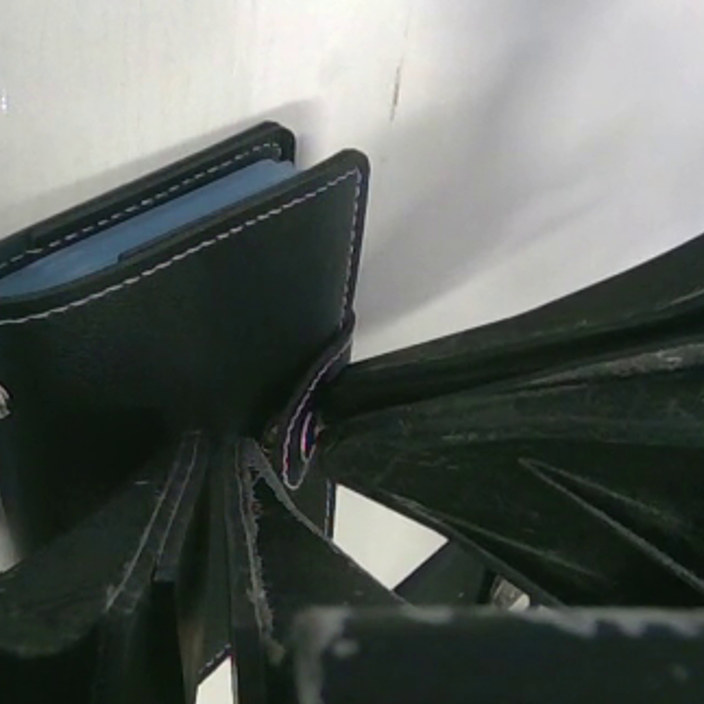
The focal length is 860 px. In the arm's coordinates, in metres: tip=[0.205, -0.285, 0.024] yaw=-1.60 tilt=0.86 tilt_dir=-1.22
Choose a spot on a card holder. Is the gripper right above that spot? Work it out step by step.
Card holder: pixel (197, 332)
Spot straight below the gripper: (136, 397)
Error right in the picture ~ 0.000 m
Error up in the picture ~ 0.021 m
Picture right, in the arm's axes = (cos(yaw), sin(yaw)) = (cos(-1.60), sin(-1.60)) = (-0.029, -1.000)
Picture up, in the arm's axes = (-sin(yaw), cos(yaw)) = (1.000, -0.029)
Move = error right * picture right + error up * picture up = 0.000 * (-0.029, -1.000) + 0.021 * (1.000, -0.029) = (0.021, -0.001) m
Goal = tip + move = (0.205, -0.285) + (0.021, -0.001) = (0.226, -0.286) m
Length of the move = sqrt(0.021**2 + (-0.001)**2) = 0.021 m
Lined up (within 0.02 m)? 0.021 >= 0.02, so no
